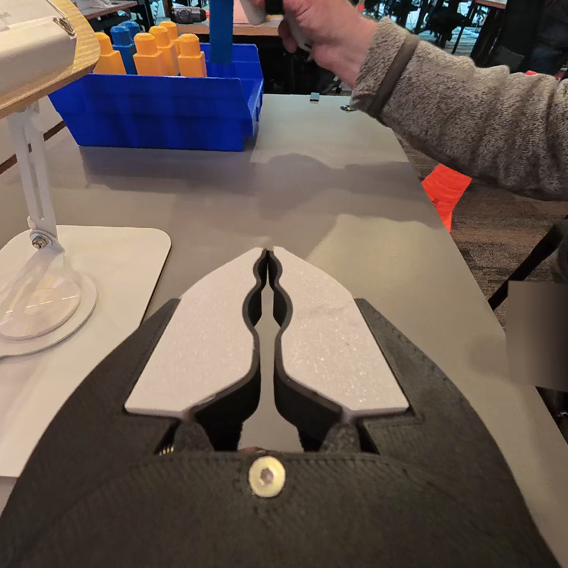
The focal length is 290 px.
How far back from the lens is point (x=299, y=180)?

0.398 m.

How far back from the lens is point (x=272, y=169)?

0.415 m.

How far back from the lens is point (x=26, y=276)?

0.253 m.

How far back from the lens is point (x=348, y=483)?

0.050 m.

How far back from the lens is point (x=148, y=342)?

0.078 m.

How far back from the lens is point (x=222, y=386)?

0.068 m.

